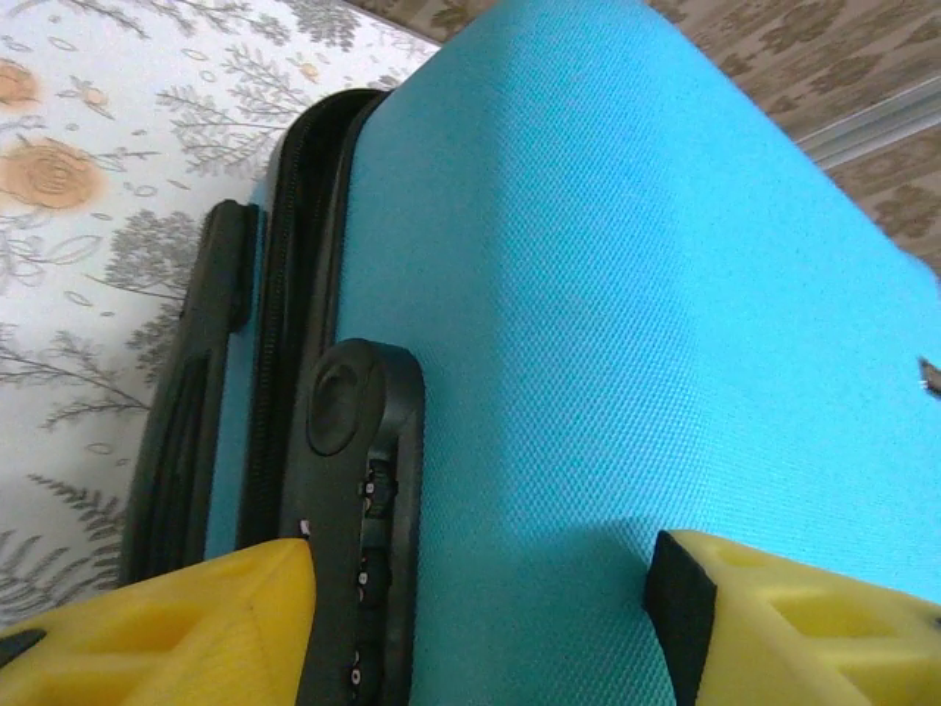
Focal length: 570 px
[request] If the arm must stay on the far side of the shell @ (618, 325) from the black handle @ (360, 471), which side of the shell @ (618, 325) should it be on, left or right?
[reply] right
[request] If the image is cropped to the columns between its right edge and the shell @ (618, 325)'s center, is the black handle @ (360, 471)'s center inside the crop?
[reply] no
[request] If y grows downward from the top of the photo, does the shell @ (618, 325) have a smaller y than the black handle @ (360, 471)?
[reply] yes
